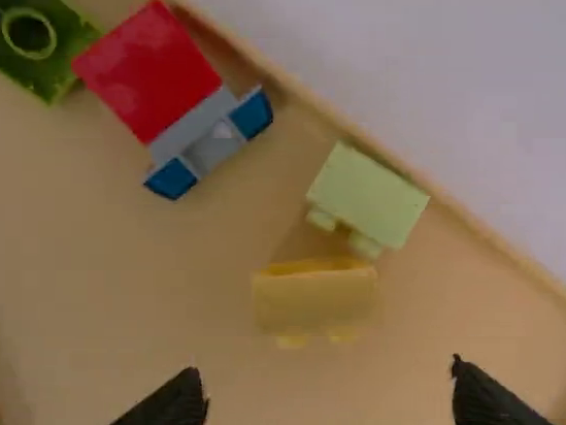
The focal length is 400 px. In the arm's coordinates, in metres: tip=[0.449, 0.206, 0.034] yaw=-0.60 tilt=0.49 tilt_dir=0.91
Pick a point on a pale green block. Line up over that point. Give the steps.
Pale green block: pixel (354, 188)
Where the gripper would land: (324, 338)
Gap right in the picture ≈ 0.009 m
Gap up in the picture ≈ 0.051 m
Picture right, in the arm's axes = (cos(yaw), sin(yaw)) = (cos(-0.60), sin(-0.60)) = (0.825, -0.565)
Picture up, in the arm's axes = (-sin(yaw), cos(yaw)) = (0.565, 0.825)
Move = gap right * picture right + gap up * picture up = 0.009 * (0.825, -0.565) + 0.051 * (0.565, 0.825) = (0.036, 0.037) m
New position = tip + move = (0.449, 0.206) + (0.036, 0.037) = (0.485, 0.243) m
Distance to move = sqrt(0.036^2 + 0.037^2) = 0.052 m
Lined up before the move (within 0.02 m)? 0.052 >= 0.02, so no
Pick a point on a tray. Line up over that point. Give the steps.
Tray: pixel (120, 284)
Where the gripper would land: (324, 338)
Gap right in the picture ≈ -0.075 m
Gap up in the picture ≈ 0.020 m
Picture right, in the arm's axes = (cos(yaw), sin(yaw)) = (cos(-0.60), sin(-0.60)) = (0.825, -0.565)
Picture up, in the arm's axes = (-sin(yaw), cos(yaw)) = (0.565, 0.825)
Move = gap right * picture right + gap up * picture up = -0.075 * (0.825, -0.565) + 0.020 * (0.565, 0.825) = (-0.051, 0.059) m
New position = tip + move = (0.449, 0.206) + (-0.051, 0.059) = (0.398, 0.265) m
Distance to move = sqrt((-0.051)^2 + 0.059^2) = 0.078 m
Lined up before the move (within 0.02 m)? 0.078 >= 0.02, so no
